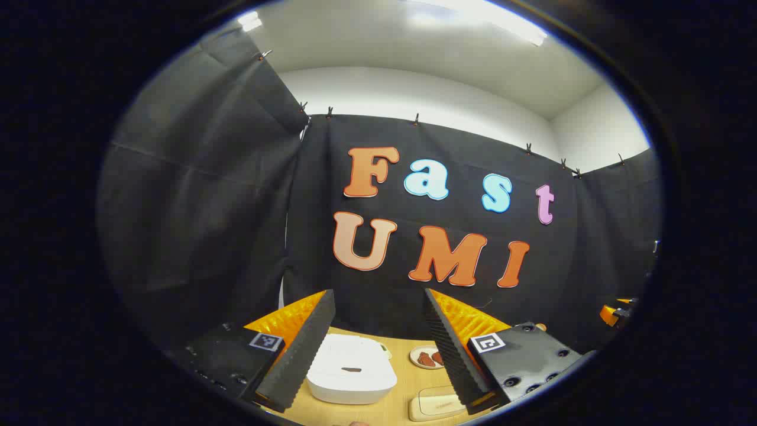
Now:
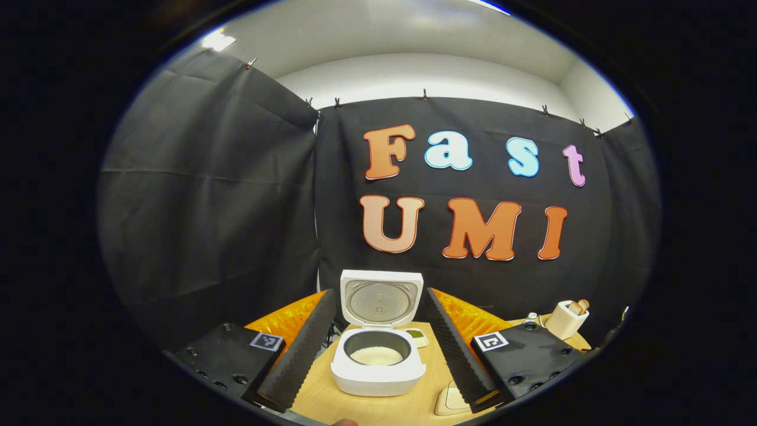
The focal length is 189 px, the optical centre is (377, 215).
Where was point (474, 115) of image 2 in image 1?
[459, 147]
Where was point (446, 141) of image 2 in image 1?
[427, 169]
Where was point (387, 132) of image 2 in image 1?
[373, 151]
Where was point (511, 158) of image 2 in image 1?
[485, 194]
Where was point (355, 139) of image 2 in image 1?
[339, 153]
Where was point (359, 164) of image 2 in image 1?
[339, 179]
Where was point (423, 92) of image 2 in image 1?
[416, 116]
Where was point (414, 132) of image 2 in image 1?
[398, 156]
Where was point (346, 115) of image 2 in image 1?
[336, 126]
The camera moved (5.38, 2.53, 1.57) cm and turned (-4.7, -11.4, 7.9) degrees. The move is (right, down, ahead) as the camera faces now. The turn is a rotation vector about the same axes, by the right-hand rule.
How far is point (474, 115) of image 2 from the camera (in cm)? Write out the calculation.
Same point in image 1: (459, 147)
Lens distortion: too large to triangulate
Estimated depth ≈ 77.3 cm
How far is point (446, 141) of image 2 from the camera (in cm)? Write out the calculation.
Same point in image 1: (427, 169)
Lens distortion: too large to triangulate
Estimated depth ≈ 83.2 cm
